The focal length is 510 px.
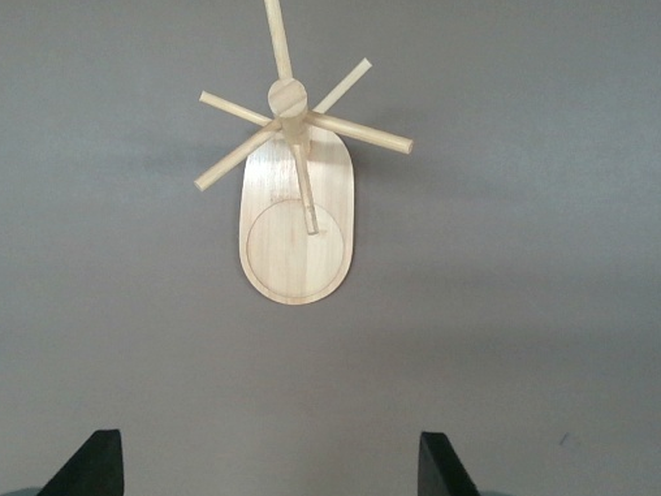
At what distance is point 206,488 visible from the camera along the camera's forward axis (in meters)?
0.64

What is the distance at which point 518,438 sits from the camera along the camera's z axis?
2.131ft

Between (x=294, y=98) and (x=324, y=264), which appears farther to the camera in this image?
(x=324, y=264)

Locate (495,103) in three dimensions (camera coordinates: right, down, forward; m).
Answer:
(0.194, -0.170, 0.615)

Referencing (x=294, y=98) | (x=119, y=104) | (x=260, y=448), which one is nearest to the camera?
(x=294, y=98)

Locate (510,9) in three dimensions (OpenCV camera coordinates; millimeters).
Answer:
(208, -275, 606)

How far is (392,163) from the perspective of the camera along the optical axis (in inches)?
24.25

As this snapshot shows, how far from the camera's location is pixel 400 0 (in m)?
0.60

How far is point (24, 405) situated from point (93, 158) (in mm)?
334

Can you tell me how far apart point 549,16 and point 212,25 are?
0.39m

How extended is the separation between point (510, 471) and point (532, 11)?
1.861ft

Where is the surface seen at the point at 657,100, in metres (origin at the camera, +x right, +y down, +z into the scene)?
(0.385, -0.173, 0.621)

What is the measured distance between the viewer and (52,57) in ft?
1.93

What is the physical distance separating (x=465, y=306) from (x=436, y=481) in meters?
0.52

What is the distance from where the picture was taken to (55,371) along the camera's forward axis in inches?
24.41

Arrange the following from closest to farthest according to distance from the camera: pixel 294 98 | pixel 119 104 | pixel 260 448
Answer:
1. pixel 294 98
2. pixel 119 104
3. pixel 260 448

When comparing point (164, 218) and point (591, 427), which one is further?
point (591, 427)

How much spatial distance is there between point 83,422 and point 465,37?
672 millimetres

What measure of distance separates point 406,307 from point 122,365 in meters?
0.37

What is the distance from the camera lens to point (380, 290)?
628mm

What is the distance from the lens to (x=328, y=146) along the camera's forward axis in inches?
23.70

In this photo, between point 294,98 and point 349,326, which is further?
point 349,326

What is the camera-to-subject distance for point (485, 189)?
623 mm
